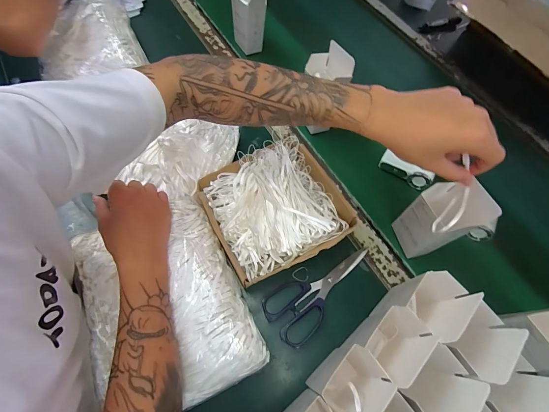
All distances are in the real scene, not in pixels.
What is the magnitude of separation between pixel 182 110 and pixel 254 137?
23.8cm

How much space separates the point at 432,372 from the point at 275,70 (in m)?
0.38

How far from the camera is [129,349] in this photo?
307 millimetres

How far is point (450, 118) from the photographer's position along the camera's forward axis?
0.27 meters

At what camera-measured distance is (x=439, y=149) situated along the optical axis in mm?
293

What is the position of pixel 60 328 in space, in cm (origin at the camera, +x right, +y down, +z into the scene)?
(-19.7, 11.2, 26.4)

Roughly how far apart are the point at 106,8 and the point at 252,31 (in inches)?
11.52

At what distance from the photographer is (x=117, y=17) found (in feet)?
1.89

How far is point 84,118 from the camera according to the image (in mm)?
237

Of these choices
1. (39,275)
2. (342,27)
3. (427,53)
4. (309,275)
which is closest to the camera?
(39,275)

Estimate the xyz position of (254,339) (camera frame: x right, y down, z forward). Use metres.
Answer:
(-0.026, 0.171, 0.368)

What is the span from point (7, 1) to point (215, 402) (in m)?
0.69

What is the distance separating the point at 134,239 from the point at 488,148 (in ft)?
1.27

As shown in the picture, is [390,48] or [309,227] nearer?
[309,227]

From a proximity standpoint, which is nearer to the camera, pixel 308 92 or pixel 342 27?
pixel 308 92

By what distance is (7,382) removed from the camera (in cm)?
19.8

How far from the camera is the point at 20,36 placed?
1.541 ft

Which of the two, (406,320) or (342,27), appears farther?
(342,27)

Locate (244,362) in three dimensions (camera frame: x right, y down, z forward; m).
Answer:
(-0.038, 0.194, 0.357)

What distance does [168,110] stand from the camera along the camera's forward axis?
0.994ft

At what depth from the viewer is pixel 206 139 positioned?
50.0 centimetres

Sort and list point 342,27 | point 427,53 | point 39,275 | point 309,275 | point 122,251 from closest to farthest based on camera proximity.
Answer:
point 39,275 < point 122,251 < point 309,275 < point 427,53 < point 342,27

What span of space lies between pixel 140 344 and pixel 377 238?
0.37 m
